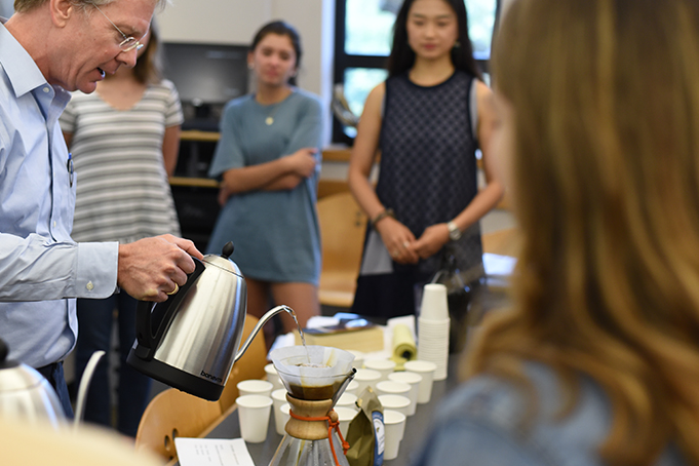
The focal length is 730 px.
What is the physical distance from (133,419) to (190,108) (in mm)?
2231

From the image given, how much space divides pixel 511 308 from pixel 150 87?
2298 mm

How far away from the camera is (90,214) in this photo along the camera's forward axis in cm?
253

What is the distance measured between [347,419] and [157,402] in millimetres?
361

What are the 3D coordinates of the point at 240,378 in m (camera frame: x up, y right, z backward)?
(-0.36, -0.27, -1.82)

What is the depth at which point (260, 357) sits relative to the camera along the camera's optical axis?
77.2 inches

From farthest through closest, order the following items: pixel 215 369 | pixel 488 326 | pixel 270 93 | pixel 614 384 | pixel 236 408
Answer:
pixel 270 93
pixel 236 408
pixel 215 369
pixel 488 326
pixel 614 384

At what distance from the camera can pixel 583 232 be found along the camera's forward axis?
0.59 metres

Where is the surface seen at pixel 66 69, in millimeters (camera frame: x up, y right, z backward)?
(337, -584, -1512)

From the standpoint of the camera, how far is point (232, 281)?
4.27ft

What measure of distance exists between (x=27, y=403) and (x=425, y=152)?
195cm

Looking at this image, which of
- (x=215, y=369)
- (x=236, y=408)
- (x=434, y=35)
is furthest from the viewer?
(x=434, y=35)

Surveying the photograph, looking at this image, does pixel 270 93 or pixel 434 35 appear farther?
pixel 270 93

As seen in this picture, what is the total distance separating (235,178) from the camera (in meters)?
2.85

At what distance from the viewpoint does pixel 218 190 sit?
4.18 metres

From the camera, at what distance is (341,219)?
12.9 feet

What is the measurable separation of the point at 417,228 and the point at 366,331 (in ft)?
2.15

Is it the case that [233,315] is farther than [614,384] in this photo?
Yes

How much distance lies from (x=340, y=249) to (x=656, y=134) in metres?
3.36

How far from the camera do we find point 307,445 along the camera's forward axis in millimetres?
1169

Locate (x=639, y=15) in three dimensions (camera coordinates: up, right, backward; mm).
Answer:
(172, 230, -579)

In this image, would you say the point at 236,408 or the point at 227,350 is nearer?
the point at 227,350

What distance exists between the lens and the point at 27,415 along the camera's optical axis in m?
0.64
